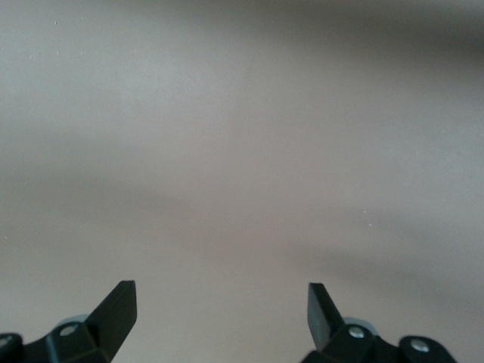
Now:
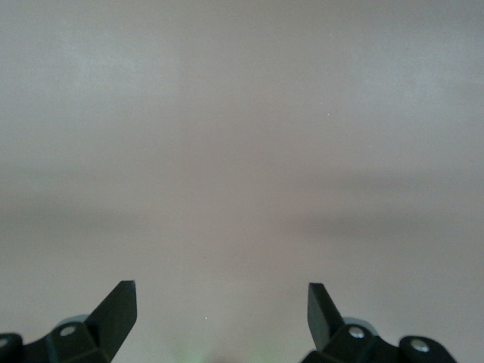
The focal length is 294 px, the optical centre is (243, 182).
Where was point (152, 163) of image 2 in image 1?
[177, 230]
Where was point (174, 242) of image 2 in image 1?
[180, 312]
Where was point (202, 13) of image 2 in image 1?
[261, 98]
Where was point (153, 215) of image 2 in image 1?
[166, 280]
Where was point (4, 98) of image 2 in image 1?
[56, 137]
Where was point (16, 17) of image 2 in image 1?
[87, 69]
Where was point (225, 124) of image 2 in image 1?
[260, 210]
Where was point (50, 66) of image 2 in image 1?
[104, 118]
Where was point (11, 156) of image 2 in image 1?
[47, 191]
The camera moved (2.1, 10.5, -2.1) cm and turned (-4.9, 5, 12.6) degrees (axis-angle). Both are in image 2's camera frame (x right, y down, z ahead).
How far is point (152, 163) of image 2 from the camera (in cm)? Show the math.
Same point in image 1: (177, 230)
Lens distortion: small
Corrected for the turn = (177, 230) rotated by (4.9, -5, -12.6) degrees = (160, 222)
Disparity in y = 222 − 163 = 59 px
Pixels from centre = 222 − 182 = 40 px
Depth = (focal length × move down − pixels from centre × move ahead) / disparity = (294 × 10.5 − 40 × (-2.1)) / 59 = (3087 − (-84)) / 59 = 3171 / 59 = 53.7 cm
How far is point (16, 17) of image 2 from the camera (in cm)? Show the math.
Same point in image 1: (87, 69)
Lens distortion: small
Corrected for the turn = (87, 69) rotated by (4.9, -5, -12.6) degrees = (20, 76)
Disparity in y = 76 − 17 = 59 px
Pixels from centre = 76 − 182 = -106 px
Depth = (focal length × move down − pixels from centre × move ahead) / disparity = (294 × 10.5 − (-106) × (-2.1)) / 59 = (3087 − 222.6) / 59 = 2864.4 / 59 = 48.5 cm
